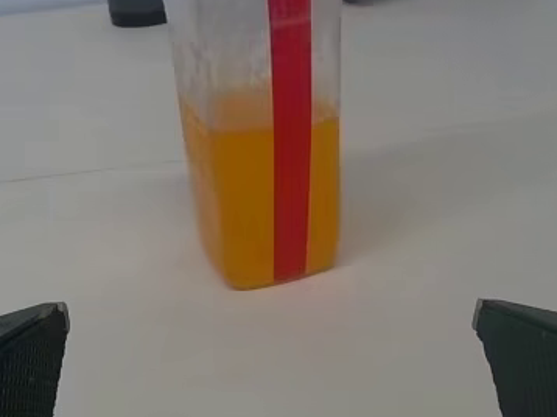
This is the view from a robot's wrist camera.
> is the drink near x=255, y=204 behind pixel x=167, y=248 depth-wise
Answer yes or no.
no
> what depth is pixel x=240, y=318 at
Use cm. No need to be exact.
about 21 cm
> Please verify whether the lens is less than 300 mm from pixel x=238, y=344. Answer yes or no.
yes
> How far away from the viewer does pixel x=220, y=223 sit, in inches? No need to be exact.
about 8 in
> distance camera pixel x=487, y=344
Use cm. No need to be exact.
about 10 cm
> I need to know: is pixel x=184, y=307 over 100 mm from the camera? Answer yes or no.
yes
